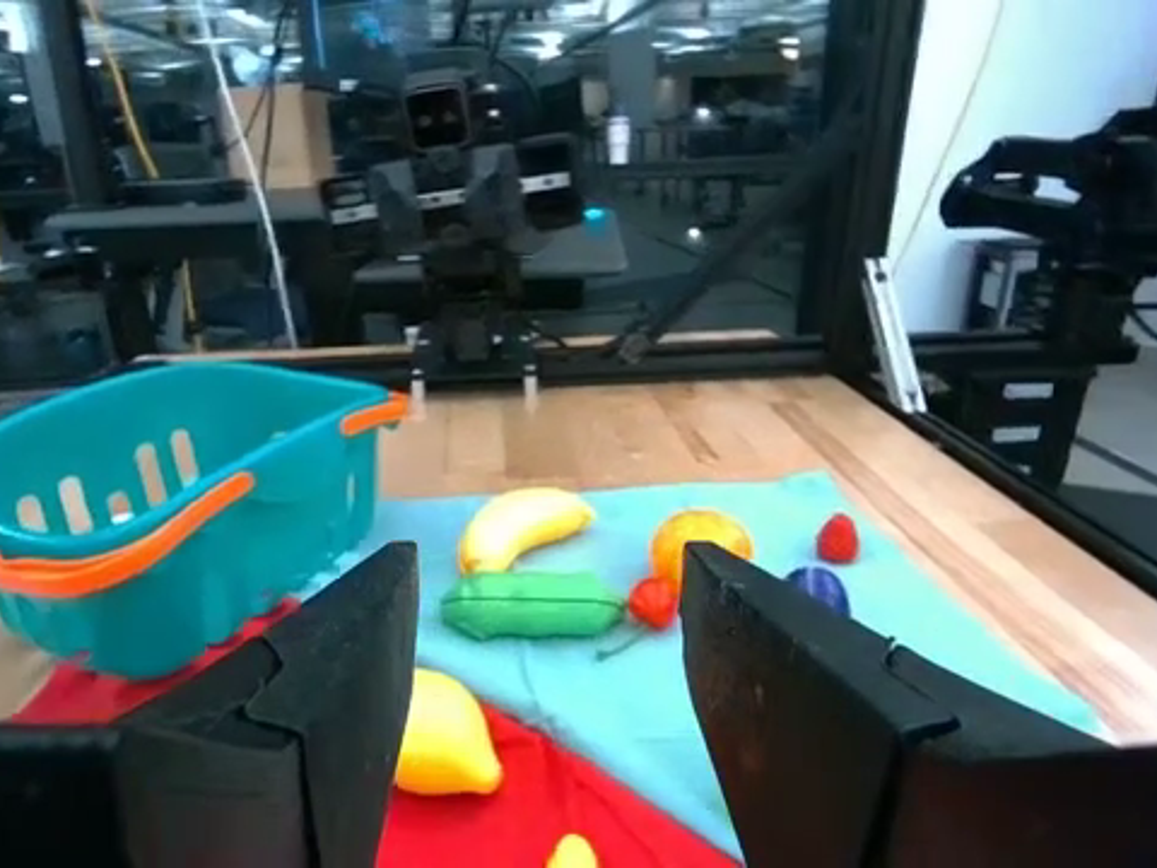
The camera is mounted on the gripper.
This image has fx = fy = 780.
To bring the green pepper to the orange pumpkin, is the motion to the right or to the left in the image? Right.
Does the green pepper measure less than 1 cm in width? No.
